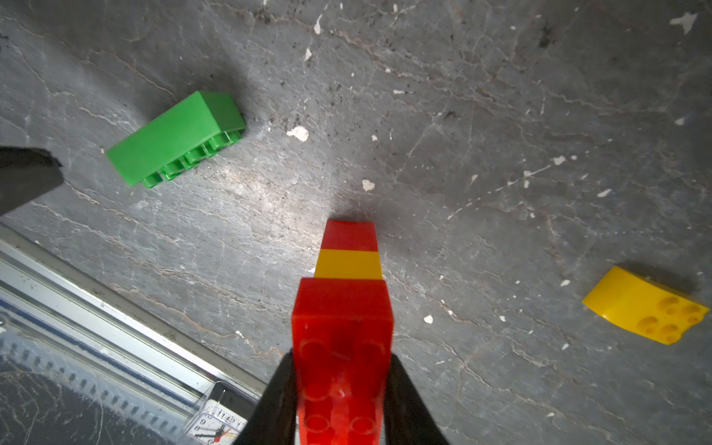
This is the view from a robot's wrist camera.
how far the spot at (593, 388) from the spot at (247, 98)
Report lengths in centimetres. 34.2
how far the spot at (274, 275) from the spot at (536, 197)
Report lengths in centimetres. 18.2
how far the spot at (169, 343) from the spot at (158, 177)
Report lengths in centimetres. 15.6
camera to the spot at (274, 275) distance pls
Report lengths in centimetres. 18.6
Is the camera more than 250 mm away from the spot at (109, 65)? no
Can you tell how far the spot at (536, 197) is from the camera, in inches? 6.1
